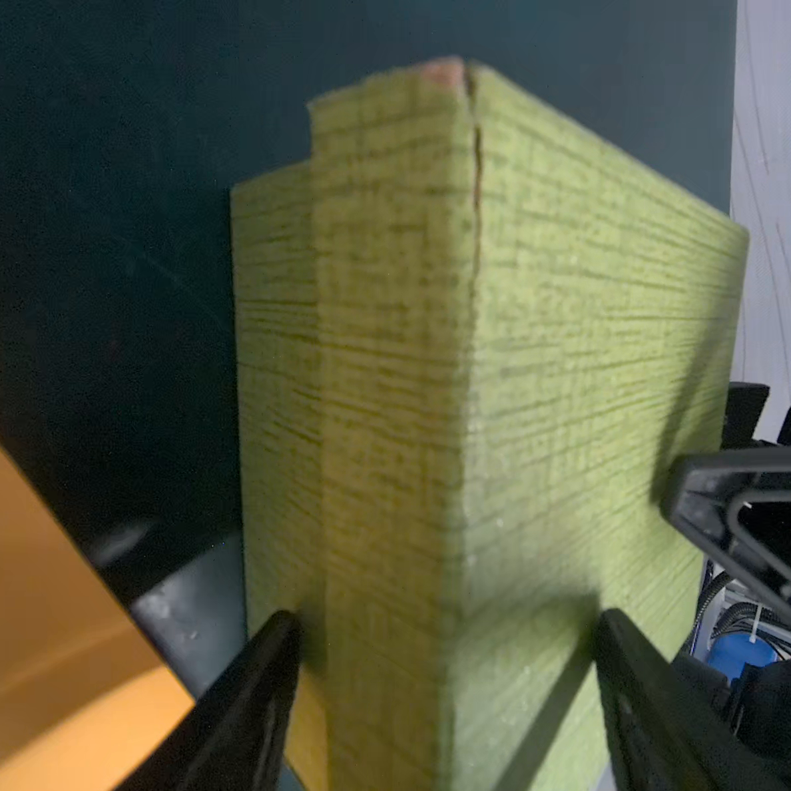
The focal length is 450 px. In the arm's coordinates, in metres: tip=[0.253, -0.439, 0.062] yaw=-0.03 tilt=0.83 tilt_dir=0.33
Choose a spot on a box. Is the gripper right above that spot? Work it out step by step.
Box: at (504, 380)
Where the gripper would land: (443, 644)
Error right in the image ≈ -0.013 m, after correcting for the viewing angle (in raw pixels, the point is right of the landing spot)
Error up in the image ≈ 0.058 m
Image right, in the arm's axes = (cos(yaw), sin(yaw)) = (cos(-0.03), sin(-0.03)) = (1.000, -0.030)
Image up, in the arm's axes = (-sin(yaw), cos(yaw)) = (0.030, 1.000)
Move = error right * image right + error up * image up = -0.013 * (1.000, -0.030) + 0.058 * (0.030, 1.000) = (-0.011, 0.058) m
New position = tip + move = (0.253, -0.439) + (-0.011, 0.058) = (0.242, -0.381) m
Distance to move = sqrt((-0.011)^2 + 0.058^2) = 0.059 m
Lined up (within 0.02 m)? 0.059 >= 0.02, so no
